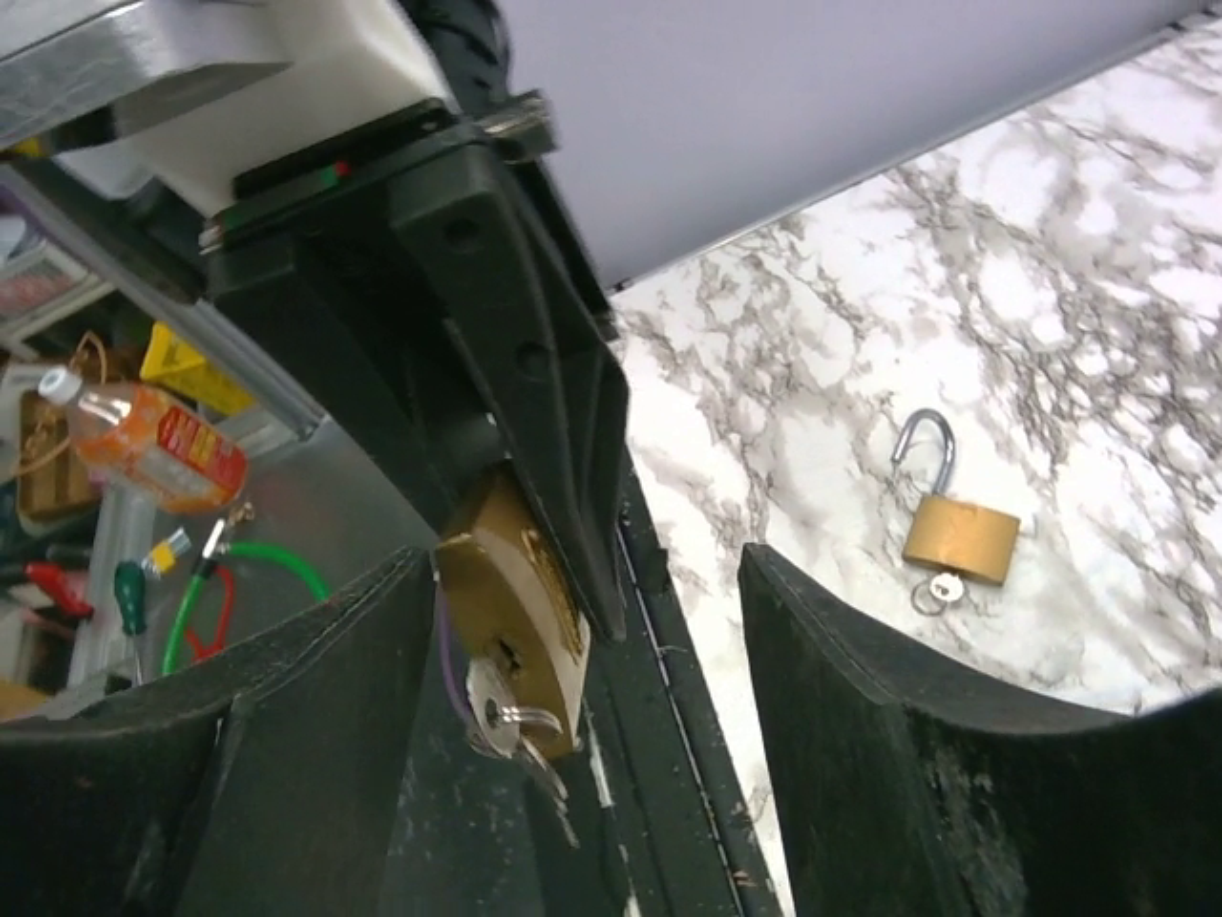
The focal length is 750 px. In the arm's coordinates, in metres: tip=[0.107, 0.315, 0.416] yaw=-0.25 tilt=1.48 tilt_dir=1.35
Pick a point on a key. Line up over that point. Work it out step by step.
Key: at (518, 726)
Going straight down, the gripper lands at: (815, 843)
Gap right in the image: about -0.021 m
Gap up in the image: about -0.026 m (measured parallel to the ground, though from here the point appears above the landing spot)
Image right, in the arm's axes = (cos(yaw), sin(yaw)) = (cos(-0.25), sin(-0.25)) = (0.969, -0.247)
Image up, in the arm's axes = (-sin(yaw), cos(yaw)) = (0.247, 0.969)
Move = gap right * image right + gap up * image up = -0.021 * (0.969, -0.247) + (-0.026) * (0.247, 0.969) = (-0.027, -0.020) m
New position = tip + move = (0.107, 0.315) + (-0.027, -0.020) = (0.080, 0.295) m
Distance to move = sqrt((-0.027)^2 + (-0.020)^2) = 0.034 m
Already lined up (within 0.02 m)? 0.034 >= 0.02, so no
